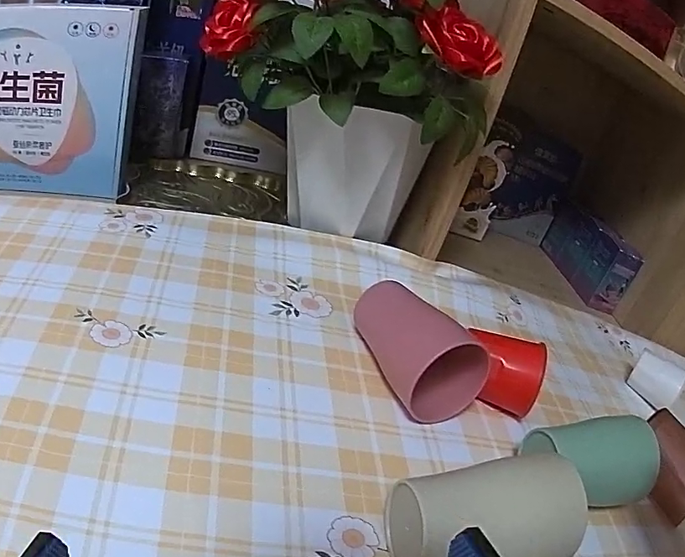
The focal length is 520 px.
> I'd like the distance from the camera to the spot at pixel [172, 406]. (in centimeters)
30.5 centimeters
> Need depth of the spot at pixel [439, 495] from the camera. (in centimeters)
24.3 centimeters
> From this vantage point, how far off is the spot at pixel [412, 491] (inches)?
9.7 inches
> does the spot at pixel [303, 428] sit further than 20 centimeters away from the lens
yes
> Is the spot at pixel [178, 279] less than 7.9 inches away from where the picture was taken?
no
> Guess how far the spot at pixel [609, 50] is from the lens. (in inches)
21.1 inches
